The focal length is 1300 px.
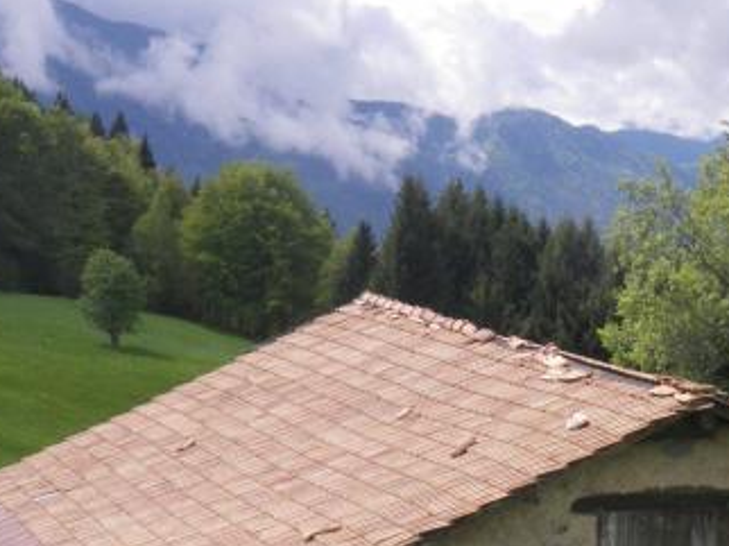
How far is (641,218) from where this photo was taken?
4486 cm

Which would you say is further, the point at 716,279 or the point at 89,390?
the point at 89,390

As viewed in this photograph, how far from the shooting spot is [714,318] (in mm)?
41470

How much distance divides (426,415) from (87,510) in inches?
205

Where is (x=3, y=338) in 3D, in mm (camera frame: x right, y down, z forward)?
(-21523, 4059, 80069)

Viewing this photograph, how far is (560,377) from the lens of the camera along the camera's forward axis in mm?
16018

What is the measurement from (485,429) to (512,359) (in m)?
2.31

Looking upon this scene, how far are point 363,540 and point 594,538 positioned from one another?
105 inches

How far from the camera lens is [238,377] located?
2208cm

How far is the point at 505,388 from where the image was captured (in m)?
16.4

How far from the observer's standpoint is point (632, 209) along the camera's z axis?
45253 millimetres

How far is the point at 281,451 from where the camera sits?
57.6ft

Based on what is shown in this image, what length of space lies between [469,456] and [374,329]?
719cm

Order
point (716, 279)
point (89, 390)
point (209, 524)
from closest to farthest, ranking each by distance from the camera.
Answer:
point (209, 524) < point (716, 279) < point (89, 390)

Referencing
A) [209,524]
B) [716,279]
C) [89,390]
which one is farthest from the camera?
[89,390]

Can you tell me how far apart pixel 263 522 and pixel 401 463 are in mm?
1746

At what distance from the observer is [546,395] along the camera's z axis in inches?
612

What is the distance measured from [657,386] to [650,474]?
3.62 feet

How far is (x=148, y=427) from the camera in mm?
21355

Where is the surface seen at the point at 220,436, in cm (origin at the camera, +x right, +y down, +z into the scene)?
(-210, 242, 1931)

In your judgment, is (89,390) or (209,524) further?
(89,390)

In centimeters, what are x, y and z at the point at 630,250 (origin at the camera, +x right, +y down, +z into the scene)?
(925, -77, 4467)
